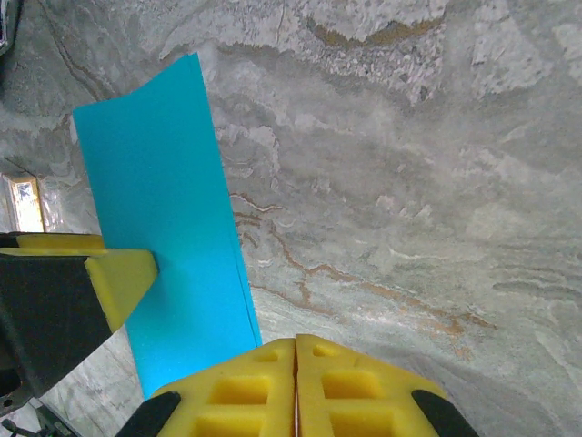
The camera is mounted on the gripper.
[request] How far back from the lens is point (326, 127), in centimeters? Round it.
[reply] Looks like 11 cm.
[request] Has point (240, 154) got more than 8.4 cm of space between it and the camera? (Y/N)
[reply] Y
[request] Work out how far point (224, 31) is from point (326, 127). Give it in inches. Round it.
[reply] Approximately 2 in.
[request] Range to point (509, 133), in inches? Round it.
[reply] It's about 3 in away.
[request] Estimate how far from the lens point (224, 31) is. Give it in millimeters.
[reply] Roughly 128 mm from the viewpoint.
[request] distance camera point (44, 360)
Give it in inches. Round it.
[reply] Depth: 5 in.
